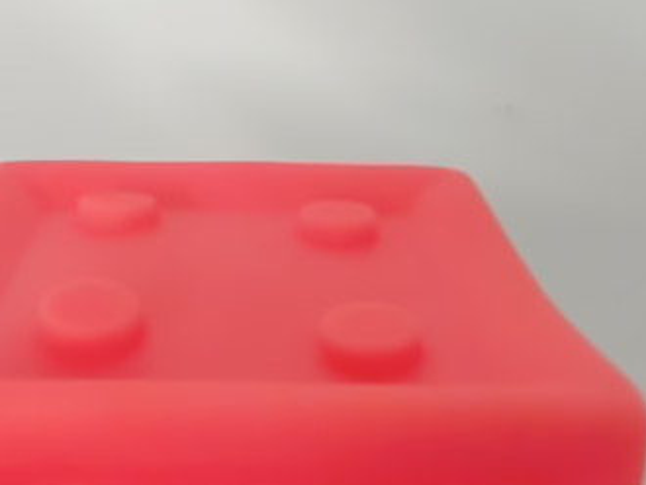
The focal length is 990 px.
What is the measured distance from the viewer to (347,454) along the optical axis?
0.067 m

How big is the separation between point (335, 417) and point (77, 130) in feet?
0.426

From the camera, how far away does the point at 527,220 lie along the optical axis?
0.651 feet

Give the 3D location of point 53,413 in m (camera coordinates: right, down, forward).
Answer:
(-0.018, 0.011, 0.065)

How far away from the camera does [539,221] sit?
19.9 cm

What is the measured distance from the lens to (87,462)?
0.066m

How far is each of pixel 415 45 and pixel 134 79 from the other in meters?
0.053

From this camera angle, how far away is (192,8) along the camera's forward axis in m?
0.178

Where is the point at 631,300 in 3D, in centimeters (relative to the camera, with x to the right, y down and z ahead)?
(6.1, 1.1, 20.6)

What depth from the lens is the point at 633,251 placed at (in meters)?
0.203

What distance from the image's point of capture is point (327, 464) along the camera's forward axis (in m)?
0.067

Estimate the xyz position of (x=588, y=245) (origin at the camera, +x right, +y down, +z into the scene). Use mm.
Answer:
(52, 0, 201)

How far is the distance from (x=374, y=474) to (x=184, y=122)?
4.97 inches

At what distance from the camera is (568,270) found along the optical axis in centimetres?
20.3

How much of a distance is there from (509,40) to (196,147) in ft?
0.202

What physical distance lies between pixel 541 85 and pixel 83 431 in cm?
14.3

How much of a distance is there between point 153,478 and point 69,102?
128 millimetres

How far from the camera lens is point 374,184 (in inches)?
4.00
